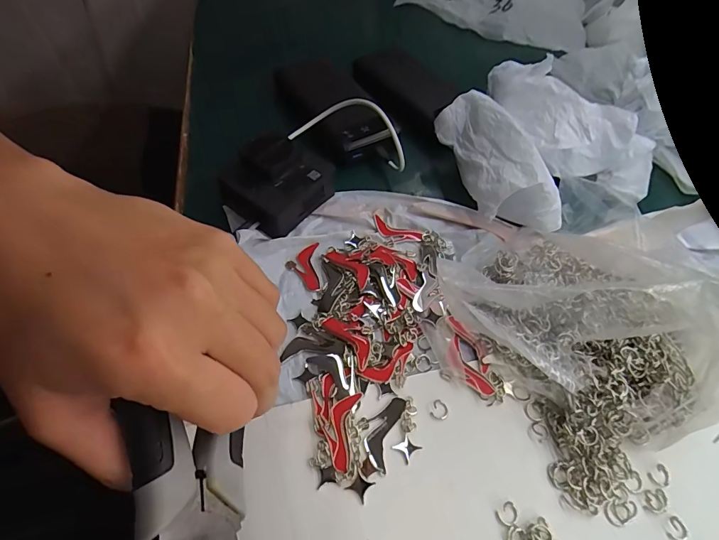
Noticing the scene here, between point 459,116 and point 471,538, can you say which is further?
point 459,116

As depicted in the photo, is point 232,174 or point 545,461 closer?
point 545,461

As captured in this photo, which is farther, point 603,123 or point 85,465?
point 603,123

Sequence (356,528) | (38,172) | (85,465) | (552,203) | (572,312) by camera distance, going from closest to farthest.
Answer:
1. (85,465)
2. (38,172)
3. (356,528)
4. (572,312)
5. (552,203)

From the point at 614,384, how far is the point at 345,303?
18.6cm

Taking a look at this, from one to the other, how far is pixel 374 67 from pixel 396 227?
0.27m

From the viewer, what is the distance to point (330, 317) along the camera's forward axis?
0.30m

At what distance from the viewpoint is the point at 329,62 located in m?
0.82

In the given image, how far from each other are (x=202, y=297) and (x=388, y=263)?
206mm

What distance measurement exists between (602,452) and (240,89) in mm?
836

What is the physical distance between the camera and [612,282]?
29.6cm

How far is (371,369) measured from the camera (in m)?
0.28

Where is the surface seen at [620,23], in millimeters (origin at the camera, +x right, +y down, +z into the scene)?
(359, -340, 553)

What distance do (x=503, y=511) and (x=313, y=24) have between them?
2.443 ft

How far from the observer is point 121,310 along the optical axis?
0.12 m

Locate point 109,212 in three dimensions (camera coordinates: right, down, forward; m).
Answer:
(-0.093, -0.021, 0.150)

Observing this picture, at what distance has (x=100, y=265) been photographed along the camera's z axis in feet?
0.44

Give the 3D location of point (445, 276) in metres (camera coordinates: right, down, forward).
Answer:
(0.069, 0.005, 0.323)

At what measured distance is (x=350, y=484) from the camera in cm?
23.8

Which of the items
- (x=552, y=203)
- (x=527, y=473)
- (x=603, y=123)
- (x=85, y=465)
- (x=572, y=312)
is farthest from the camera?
(x=603, y=123)

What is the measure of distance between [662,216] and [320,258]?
0.32 metres

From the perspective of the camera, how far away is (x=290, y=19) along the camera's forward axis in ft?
2.07

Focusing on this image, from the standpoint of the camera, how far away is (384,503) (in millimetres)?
236
